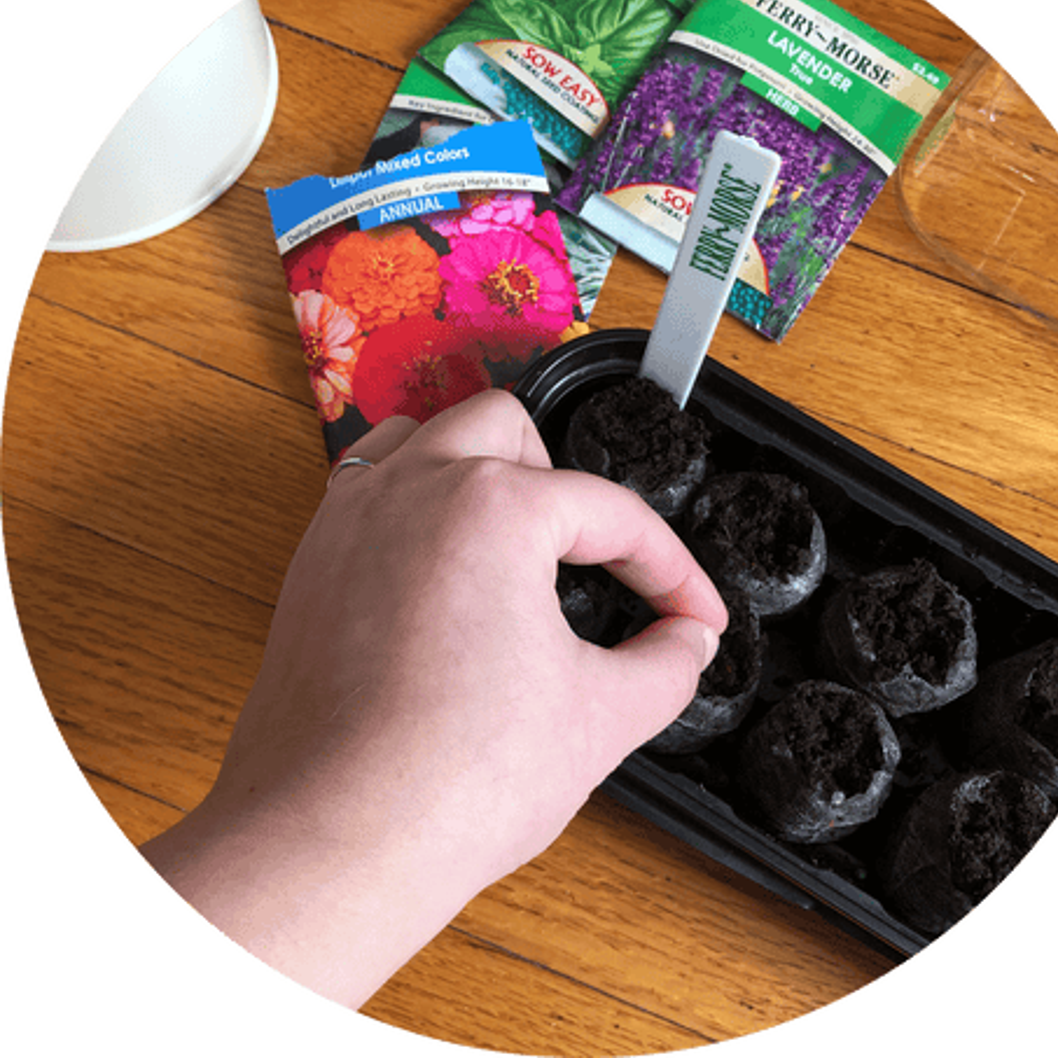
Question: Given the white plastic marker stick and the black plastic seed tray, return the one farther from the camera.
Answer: the black plastic seed tray

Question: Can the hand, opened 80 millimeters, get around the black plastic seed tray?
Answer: no

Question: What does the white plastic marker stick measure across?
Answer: 16 millimeters

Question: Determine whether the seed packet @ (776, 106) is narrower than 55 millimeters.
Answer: no

